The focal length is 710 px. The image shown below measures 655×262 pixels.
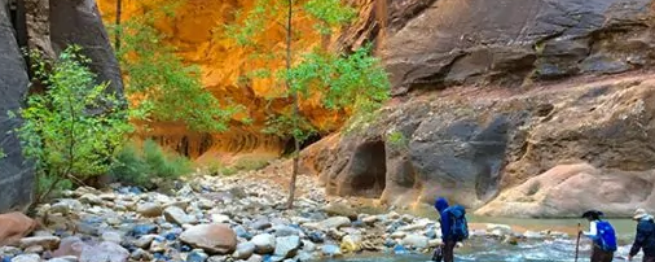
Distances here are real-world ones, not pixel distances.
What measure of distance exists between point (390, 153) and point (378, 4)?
10572 mm

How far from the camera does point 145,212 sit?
545 inches

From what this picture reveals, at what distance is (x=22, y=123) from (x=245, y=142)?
3453 centimetres

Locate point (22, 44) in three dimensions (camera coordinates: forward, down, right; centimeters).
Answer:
(1505, -180, -634)

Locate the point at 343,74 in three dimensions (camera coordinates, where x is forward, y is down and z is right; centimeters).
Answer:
(1887, -150, 44)

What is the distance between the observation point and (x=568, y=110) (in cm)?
2214

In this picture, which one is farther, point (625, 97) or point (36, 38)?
point (625, 97)

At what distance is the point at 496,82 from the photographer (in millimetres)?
26281

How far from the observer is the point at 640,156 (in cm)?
1977

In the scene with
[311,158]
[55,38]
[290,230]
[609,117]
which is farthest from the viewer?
[311,158]

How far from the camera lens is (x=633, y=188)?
1910 centimetres

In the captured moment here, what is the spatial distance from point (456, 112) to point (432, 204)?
12.4ft

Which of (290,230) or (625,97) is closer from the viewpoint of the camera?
(290,230)

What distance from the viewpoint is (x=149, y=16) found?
25.5 m

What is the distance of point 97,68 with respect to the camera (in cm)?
1874

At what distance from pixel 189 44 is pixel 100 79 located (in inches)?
1215

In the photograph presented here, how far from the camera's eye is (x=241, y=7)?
4621 centimetres

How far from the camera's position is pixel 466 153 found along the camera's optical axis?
75.1 ft

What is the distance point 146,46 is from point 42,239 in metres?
15.8

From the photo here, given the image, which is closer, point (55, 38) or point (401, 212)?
point (55, 38)

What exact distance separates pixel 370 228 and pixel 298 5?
28.3 feet

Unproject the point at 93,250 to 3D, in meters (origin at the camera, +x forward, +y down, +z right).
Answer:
(9.92, 1.64, -3.20)

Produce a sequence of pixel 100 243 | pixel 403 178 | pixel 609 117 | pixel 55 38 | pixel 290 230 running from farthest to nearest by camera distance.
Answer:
pixel 403 178, pixel 609 117, pixel 55 38, pixel 290 230, pixel 100 243
